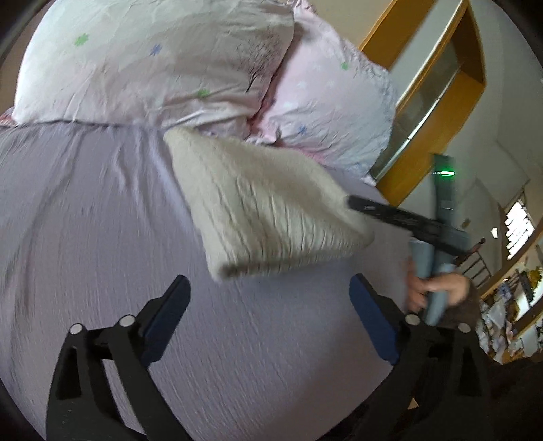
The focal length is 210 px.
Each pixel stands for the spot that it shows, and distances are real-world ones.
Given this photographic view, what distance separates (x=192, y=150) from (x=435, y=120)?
194.2 cm

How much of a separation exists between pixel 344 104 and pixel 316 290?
0.42 m

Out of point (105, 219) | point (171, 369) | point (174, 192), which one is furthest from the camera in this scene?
point (174, 192)

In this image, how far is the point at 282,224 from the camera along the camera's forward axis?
18.1 centimetres

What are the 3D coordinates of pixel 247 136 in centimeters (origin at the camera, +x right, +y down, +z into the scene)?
(-4.7, -17.7, 40.3)

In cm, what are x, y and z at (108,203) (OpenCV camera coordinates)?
(-15.8, -1.8, 15.8)

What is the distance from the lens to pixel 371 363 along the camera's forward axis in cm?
16.7

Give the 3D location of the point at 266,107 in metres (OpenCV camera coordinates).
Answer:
(-0.008, -0.262, 0.425)

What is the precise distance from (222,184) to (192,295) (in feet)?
0.31

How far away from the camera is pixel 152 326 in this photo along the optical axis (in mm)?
65

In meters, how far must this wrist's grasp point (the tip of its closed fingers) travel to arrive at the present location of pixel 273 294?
0.06

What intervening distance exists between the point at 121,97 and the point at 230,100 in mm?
197

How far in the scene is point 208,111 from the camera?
0.32 metres

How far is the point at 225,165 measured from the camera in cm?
18.3

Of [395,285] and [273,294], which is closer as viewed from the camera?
[273,294]

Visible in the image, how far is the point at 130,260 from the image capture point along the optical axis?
138 mm

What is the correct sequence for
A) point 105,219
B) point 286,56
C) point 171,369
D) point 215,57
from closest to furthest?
point 171,369
point 105,219
point 215,57
point 286,56

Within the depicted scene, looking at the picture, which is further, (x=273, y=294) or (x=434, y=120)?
(x=434, y=120)

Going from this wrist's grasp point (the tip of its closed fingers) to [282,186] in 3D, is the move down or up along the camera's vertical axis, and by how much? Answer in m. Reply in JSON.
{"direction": "up", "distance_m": 0.072}

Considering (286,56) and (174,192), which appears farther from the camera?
(286,56)

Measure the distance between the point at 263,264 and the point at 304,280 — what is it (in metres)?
0.08

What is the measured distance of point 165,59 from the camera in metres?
0.21

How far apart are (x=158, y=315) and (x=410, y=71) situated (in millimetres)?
958

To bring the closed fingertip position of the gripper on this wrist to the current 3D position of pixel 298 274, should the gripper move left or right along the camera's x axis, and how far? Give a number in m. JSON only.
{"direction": "right", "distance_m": 0.031}

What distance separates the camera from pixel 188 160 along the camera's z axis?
19.2 cm

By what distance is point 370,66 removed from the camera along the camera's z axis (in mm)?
376

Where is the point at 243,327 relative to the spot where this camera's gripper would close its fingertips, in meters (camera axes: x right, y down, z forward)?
(-0.021, 0.047, 0.017)
